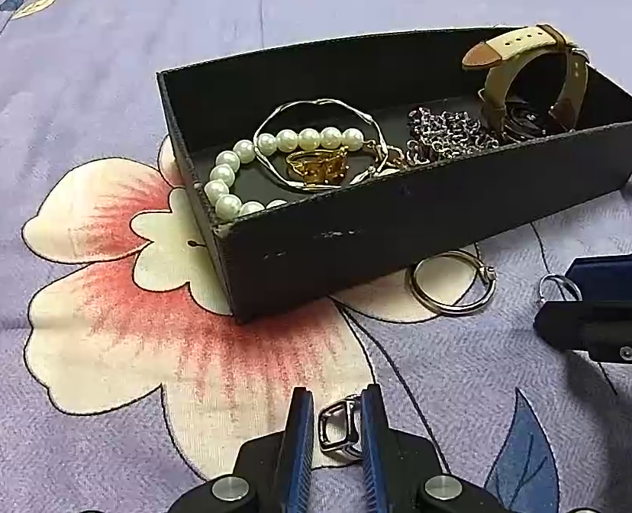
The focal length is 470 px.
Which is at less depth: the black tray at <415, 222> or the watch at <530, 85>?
black tray

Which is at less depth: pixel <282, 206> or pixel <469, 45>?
pixel <282, 206>

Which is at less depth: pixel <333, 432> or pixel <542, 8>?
pixel <333, 432>

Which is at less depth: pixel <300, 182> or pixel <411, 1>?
pixel <300, 182>

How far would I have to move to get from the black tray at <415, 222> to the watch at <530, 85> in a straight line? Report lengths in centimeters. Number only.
15.5

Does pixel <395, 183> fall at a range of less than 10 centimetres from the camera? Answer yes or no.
no

